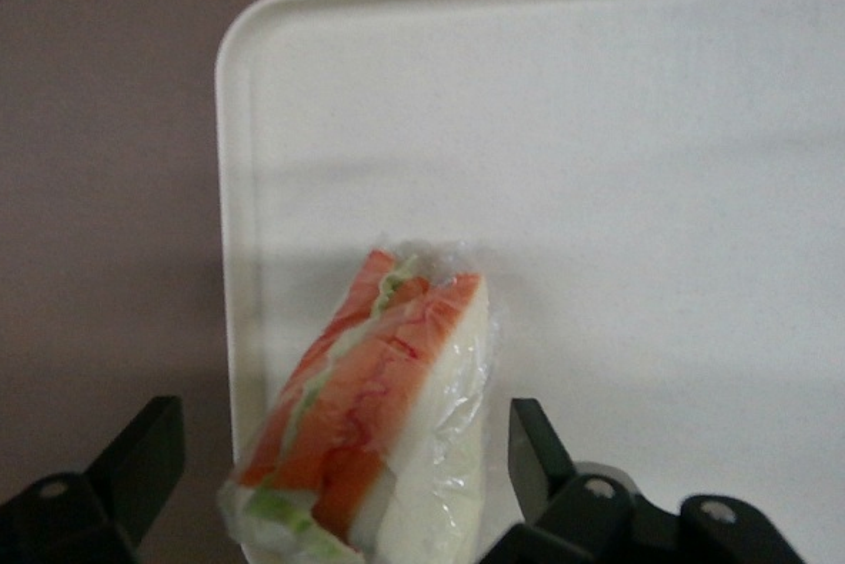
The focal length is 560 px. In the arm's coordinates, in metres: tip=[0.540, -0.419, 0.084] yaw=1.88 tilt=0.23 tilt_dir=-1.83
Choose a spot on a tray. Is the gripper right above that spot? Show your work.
Tray: at (624, 127)
Spot straight below the gripper: (351, 406)
Offset right in the image ~ 0.092 m
Offset up in the image ~ 0.087 m
Image right, in the arm's axes = (cos(yaw), sin(yaw)) = (cos(1.88), sin(1.88)) = (-0.304, 0.953)
Image up, in the arm's axes = (-sin(yaw), cos(yaw)) = (-0.953, -0.304)
Move = offset right * image right + offset up * image up = 0.092 * (-0.304, 0.953) + 0.087 * (-0.953, -0.304) = (-0.111, 0.061) m
Target = tip + move = (0.540, -0.419) + (-0.111, 0.061) = (0.429, -0.358) m
Distance to move = sqrt((-0.111)**2 + 0.061**2) = 0.127 m
Lined up (within 0.02 m)? 0.127 >= 0.02, so no
